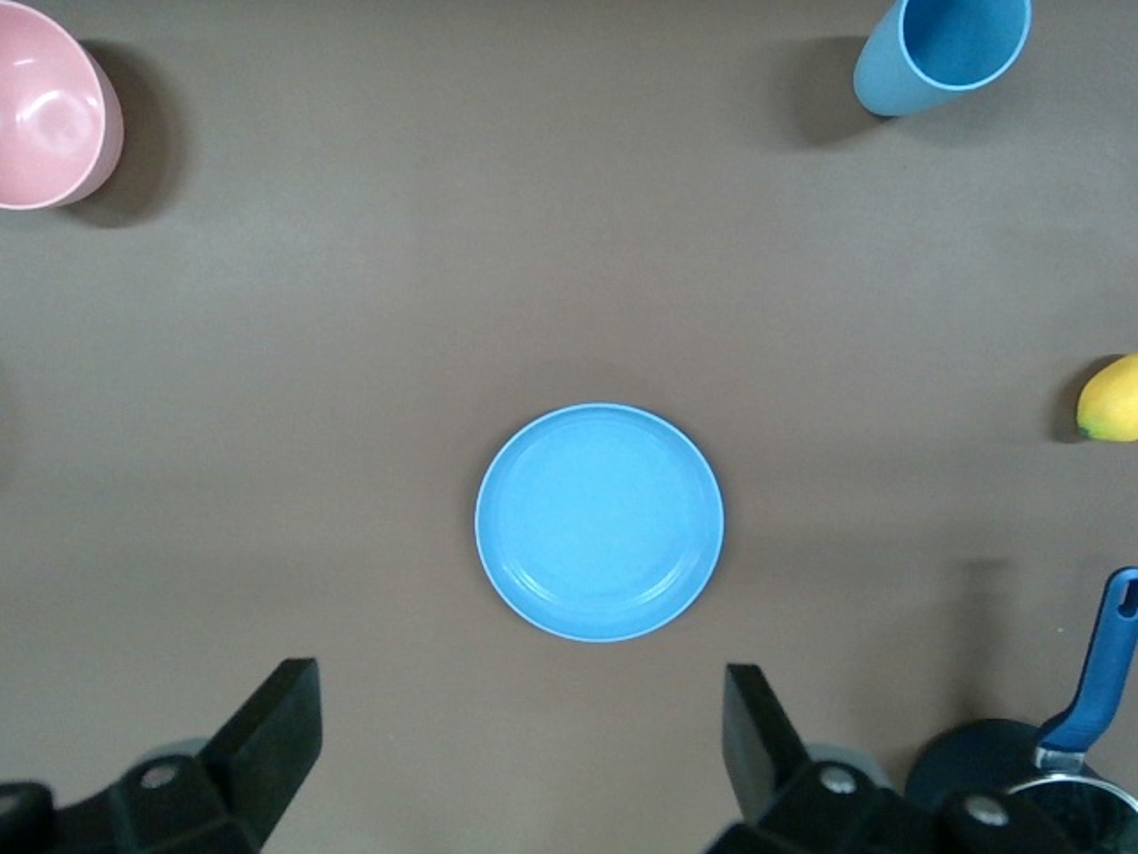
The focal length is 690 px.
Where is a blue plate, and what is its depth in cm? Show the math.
Location: (598, 516)
Opposite edges: (475, 523), (722, 523)
Span in pixels = 722 - 475 = 247 px
True span ≈ 20.0 cm
Depth = focal length × true span / span in pixels = 690 × 20.0 / 247 = 55.9 cm
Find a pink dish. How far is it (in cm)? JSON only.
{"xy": [61, 114], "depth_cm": 51.7}
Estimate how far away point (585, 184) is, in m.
0.526
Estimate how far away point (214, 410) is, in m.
0.561
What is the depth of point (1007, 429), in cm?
55.3
